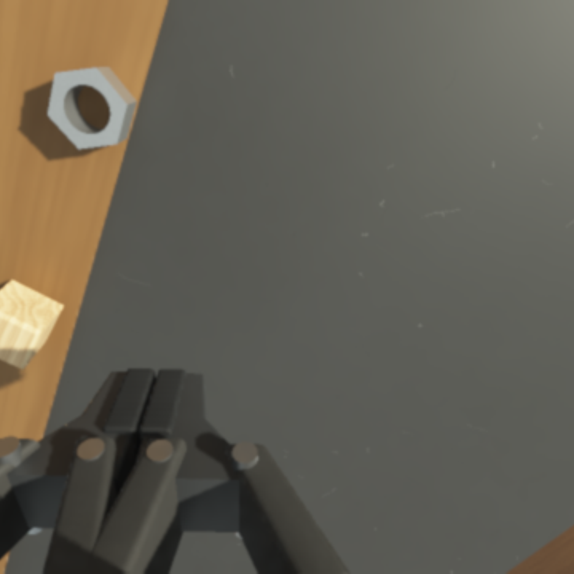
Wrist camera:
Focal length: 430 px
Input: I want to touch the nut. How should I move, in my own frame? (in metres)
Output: left: 0.030 meters / up: 0.056 meters / forward: 0.054 meters
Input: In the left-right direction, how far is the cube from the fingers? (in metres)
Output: left: 0.056 meters
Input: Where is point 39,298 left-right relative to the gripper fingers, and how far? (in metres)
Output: left: 0.055 meters
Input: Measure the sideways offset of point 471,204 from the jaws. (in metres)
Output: right: 0.093 meters
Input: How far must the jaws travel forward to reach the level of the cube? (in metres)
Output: ~0.038 meters
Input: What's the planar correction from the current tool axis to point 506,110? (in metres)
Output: right: 0.096 meters / up: 0.056 meters
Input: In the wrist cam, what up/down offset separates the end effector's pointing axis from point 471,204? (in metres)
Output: up: 0.027 meters
